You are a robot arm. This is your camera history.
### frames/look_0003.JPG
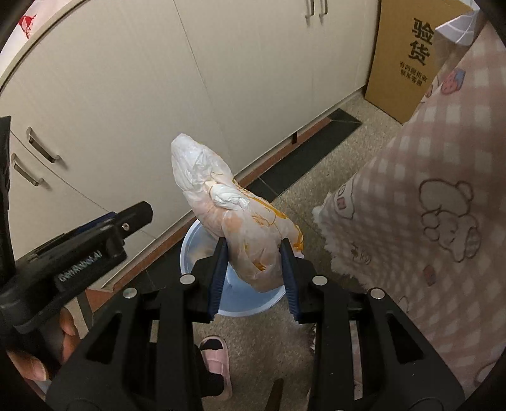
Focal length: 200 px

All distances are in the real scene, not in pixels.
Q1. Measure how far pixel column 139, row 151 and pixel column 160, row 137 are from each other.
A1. Roughly 2.2 inches.

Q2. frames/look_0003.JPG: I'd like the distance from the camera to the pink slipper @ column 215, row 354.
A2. Roughly 17.7 inches.

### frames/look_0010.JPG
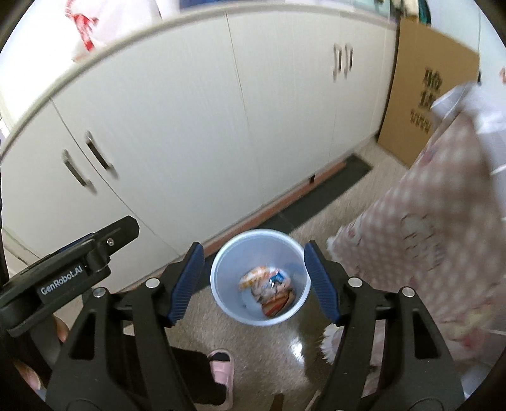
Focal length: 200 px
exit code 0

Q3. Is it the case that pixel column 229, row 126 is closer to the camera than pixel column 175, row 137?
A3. No.

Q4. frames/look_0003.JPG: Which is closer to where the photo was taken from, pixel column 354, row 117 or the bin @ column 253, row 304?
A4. The bin @ column 253, row 304.

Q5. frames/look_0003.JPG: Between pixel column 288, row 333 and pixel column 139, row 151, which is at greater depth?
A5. Pixel column 288, row 333.

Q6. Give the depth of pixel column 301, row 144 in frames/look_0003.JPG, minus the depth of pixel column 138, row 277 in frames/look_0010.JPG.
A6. 7.2 inches.

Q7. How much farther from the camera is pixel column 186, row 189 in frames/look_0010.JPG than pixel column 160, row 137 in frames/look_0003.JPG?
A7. 4.8 inches.

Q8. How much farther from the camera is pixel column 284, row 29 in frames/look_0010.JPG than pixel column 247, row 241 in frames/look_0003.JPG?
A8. 9.2 inches.

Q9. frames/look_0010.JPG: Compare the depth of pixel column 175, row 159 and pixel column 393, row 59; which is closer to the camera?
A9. Pixel column 175, row 159.

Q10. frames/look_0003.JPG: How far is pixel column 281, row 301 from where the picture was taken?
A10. Roughly 21.5 inches.

